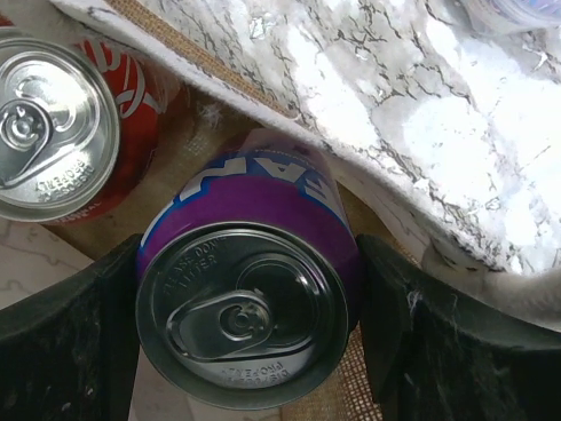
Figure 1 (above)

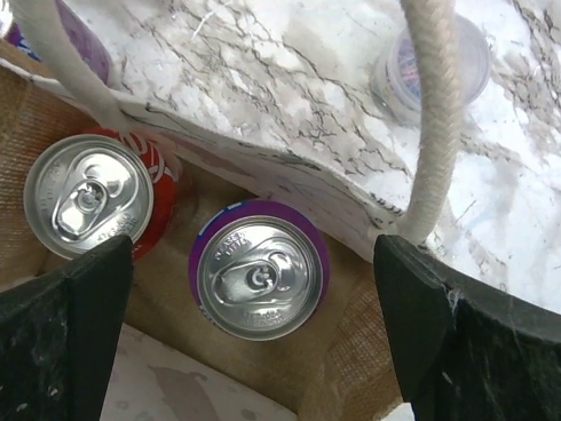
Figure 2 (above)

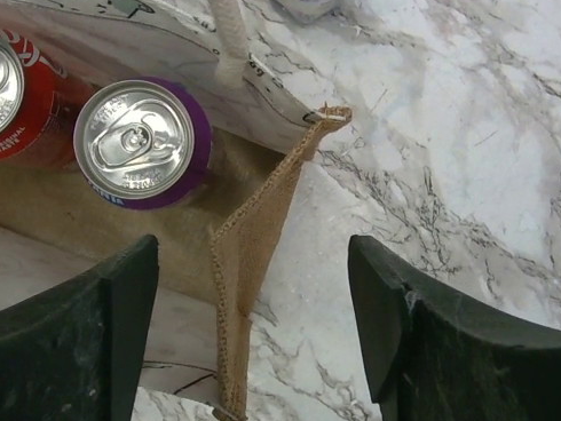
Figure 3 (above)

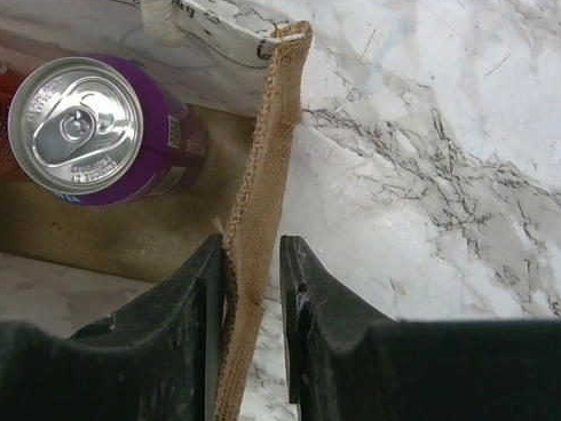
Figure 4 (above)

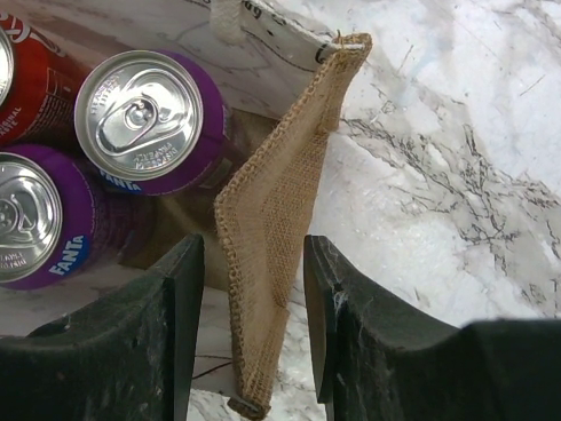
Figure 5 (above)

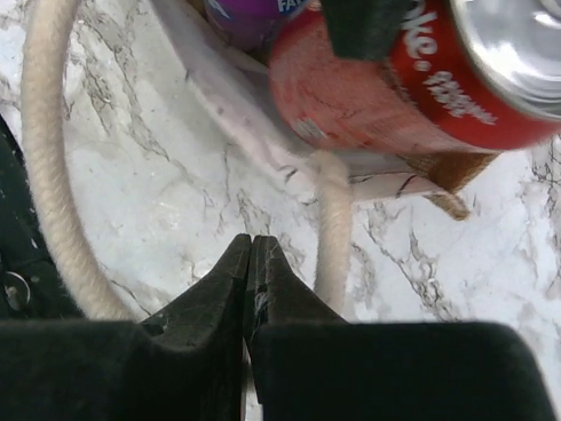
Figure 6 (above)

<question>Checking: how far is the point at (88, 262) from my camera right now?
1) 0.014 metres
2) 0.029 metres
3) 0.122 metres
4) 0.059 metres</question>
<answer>3) 0.122 metres</answer>
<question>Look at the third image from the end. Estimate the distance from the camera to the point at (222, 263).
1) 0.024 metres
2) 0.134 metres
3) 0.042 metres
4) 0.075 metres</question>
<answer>2) 0.134 metres</answer>
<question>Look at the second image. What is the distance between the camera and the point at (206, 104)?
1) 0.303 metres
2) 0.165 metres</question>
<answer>1) 0.303 metres</answer>
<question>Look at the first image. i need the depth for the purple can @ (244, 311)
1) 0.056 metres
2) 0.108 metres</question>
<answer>2) 0.108 metres</answer>
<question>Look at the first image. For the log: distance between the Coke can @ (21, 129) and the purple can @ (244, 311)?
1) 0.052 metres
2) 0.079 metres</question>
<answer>2) 0.079 metres</answer>
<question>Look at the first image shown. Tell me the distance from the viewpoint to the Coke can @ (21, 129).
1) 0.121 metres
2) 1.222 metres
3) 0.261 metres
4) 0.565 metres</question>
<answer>1) 0.121 metres</answer>
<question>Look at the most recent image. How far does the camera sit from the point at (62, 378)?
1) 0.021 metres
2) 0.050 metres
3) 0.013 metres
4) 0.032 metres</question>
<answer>4) 0.032 metres</answer>
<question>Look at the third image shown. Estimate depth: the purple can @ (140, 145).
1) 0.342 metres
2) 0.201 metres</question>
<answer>2) 0.201 metres</answer>
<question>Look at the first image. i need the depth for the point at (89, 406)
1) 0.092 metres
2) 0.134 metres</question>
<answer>1) 0.092 metres</answer>
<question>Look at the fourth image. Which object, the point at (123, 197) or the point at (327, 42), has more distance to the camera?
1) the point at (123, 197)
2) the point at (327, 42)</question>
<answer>2) the point at (327, 42)</answer>
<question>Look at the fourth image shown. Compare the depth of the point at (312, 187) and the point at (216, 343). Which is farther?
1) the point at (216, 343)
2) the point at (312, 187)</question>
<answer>2) the point at (312, 187)</answer>
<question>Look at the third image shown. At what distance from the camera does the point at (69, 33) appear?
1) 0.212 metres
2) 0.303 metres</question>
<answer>1) 0.212 metres</answer>
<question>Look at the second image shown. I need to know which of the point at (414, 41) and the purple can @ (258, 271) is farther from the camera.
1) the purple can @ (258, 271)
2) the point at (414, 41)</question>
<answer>1) the purple can @ (258, 271)</answer>
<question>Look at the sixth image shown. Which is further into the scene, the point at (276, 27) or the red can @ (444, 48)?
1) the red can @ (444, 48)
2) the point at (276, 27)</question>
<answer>2) the point at (276, 27)</answer>
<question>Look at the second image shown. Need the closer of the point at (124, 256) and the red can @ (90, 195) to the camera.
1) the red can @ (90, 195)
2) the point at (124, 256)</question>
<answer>2) the point at (124, 256)</answer>
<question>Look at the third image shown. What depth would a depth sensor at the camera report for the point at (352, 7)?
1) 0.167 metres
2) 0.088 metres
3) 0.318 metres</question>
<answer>3) 0.318 metres</answer>
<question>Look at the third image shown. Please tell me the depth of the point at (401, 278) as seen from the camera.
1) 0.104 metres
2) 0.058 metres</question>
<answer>1) 0.104 metres</answer>
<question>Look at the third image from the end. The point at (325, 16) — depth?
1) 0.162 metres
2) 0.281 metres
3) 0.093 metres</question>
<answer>2) 0.281 metres</answer>
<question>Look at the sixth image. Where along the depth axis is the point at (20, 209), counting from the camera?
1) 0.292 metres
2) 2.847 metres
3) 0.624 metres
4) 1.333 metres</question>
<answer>1) 0.292 metres</answer>
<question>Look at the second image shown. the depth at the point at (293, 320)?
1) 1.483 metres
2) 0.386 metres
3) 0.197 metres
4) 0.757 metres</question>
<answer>3) 0.197 metres</answer>
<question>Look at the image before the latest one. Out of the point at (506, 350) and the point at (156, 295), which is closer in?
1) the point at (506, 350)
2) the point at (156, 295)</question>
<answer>1) the point at (506, 350)</answer>
